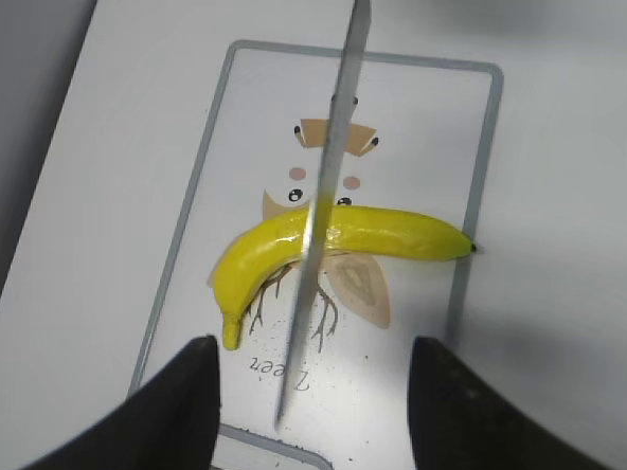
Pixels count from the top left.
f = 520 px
How far must the jaws travel forward to reach the level of the blade @ (360,18)?
a. 14 inches
b. 7 inches
c. 3 inches
d. 2 inches
Answer: a
Determine the lateral and vertical displacement of the end effector required to align it with the blade @ (360,18) in the gripper's frame.
a. 2 inches right, then 4 inches down
b. 2 inches right, then 4 inches up
c. 2 inches left, then 4 inches down
d. 2 inches left, then 4 inches up
Answer: b
